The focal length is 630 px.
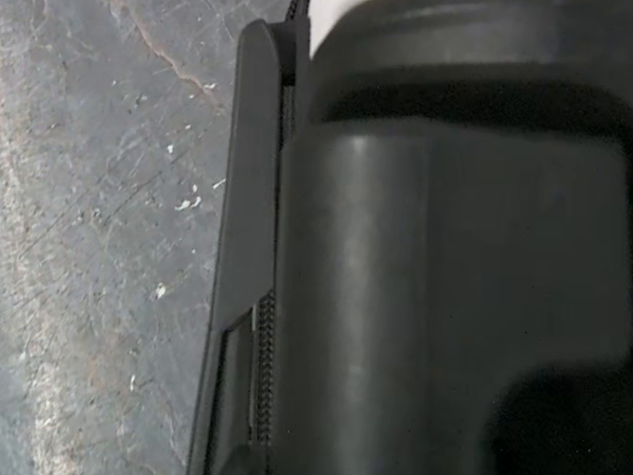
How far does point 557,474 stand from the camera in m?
0.08

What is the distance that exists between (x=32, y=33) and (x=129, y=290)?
12.8 cm

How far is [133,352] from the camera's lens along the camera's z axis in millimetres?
318

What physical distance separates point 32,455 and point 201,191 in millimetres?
132

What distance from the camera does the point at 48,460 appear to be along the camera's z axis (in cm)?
31.9

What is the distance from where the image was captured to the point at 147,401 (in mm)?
318

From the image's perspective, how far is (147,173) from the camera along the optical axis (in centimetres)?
31.5

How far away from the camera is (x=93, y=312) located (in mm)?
317

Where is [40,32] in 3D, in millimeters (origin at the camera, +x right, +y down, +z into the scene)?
(-136, -96, 314)

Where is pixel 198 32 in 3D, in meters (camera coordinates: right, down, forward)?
(-0.059, -0.098, 0.313)

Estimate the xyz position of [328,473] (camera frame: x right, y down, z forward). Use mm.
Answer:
(2, 23, 75)

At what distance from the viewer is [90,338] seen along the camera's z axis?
317 mm

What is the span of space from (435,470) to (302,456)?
0.01m

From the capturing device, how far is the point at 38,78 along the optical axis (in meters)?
0.31

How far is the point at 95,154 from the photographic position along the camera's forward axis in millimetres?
315
